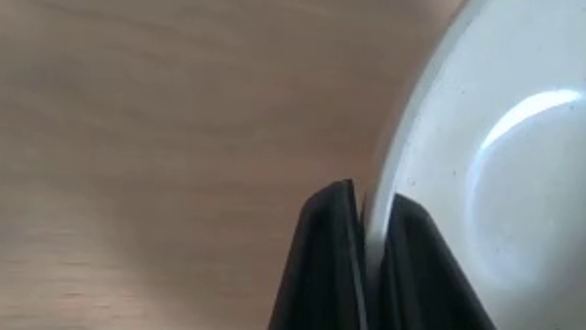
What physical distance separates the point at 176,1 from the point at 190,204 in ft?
0.161

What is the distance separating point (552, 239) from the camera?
150 mm

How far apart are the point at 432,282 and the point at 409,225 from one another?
0.042 ft

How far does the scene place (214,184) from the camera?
15.9 cm

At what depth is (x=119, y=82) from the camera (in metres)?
0.153

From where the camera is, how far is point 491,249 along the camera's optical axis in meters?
0.147

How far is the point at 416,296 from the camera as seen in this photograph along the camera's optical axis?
86 mm

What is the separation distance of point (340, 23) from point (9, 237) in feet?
0.336

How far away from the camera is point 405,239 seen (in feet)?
0.316

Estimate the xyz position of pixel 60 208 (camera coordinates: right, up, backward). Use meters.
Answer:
(-0.049, -0.010, -0.141)

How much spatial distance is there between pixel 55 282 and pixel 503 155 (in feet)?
0.328

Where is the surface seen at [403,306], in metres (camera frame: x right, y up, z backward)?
(0.014, -0.019, -0.085)

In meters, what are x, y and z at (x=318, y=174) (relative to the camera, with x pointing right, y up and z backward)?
(0.007, -0.003, -0.174)

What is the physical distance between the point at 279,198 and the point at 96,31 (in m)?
0.057

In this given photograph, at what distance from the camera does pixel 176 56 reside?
0.161 m

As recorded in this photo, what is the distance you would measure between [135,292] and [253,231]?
0.032 meters

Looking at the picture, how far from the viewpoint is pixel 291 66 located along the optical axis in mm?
176

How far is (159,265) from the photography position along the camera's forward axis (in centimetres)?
14.9
